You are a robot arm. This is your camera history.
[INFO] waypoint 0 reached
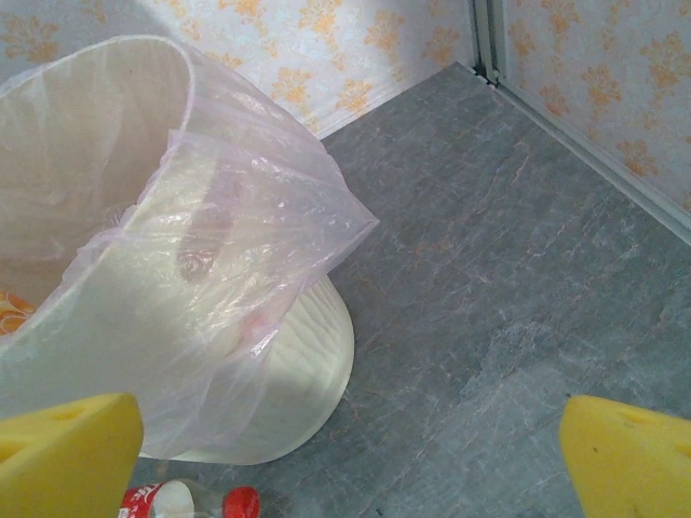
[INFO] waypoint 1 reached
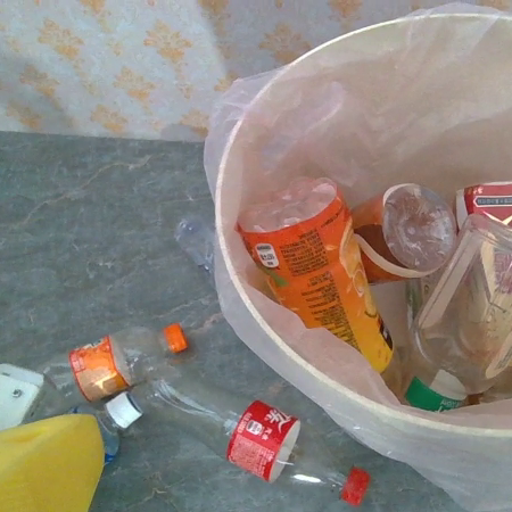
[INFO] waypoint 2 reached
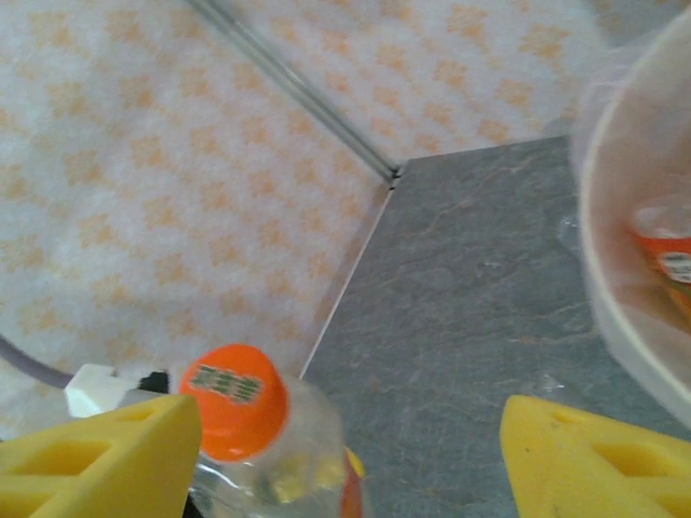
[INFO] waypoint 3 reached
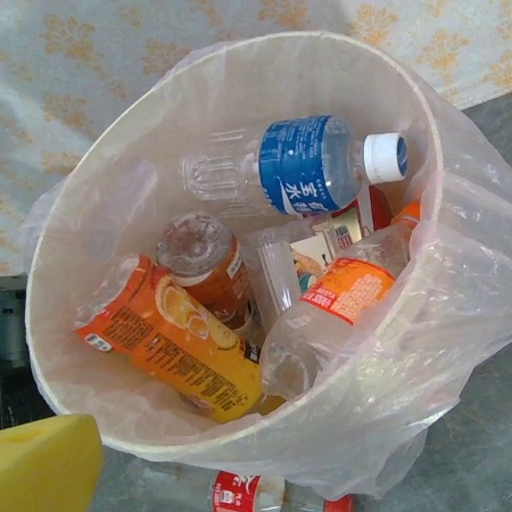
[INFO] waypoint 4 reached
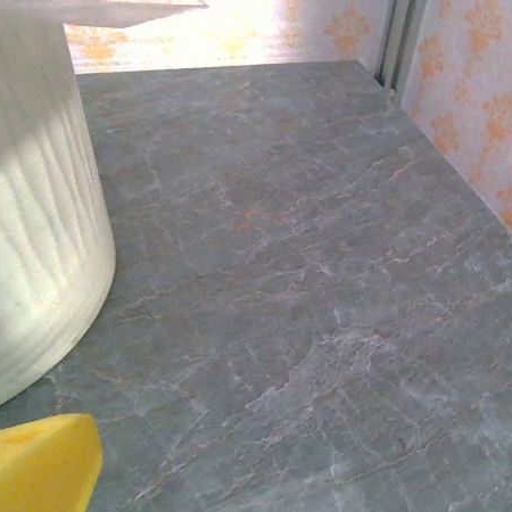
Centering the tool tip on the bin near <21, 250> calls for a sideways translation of 5.3 in to the left.
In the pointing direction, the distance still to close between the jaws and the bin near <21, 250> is 4.4 in.
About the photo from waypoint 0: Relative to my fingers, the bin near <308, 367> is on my left.
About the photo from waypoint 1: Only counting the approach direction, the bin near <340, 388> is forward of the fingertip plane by 2.7 in.
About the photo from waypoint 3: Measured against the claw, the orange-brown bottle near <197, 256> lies left.
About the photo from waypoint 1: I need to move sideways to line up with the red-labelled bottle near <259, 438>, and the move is 2.2 in to the left.
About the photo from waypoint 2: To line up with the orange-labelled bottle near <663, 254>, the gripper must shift right.
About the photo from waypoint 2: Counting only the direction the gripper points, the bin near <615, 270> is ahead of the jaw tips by 3.3 in.
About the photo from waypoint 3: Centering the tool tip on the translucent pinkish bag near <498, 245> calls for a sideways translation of 3.2 in to the right.
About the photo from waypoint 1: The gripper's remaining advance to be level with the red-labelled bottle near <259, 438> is 8.7 in.
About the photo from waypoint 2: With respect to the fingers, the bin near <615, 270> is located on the right.
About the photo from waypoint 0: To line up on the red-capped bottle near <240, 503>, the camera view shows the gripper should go down.
